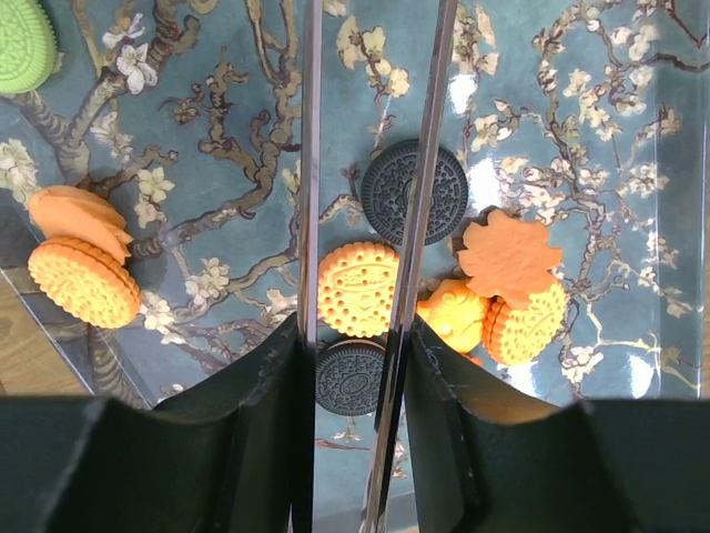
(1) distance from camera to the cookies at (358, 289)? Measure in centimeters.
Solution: 20.1 cm
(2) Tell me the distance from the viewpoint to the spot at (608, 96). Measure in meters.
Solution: 0.185 m
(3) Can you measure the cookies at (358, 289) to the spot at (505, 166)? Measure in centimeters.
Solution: 8.6 cm
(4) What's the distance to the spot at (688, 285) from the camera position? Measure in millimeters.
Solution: 215 mm
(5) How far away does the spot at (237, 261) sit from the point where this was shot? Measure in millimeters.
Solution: 205 mm
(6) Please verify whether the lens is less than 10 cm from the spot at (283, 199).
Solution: no
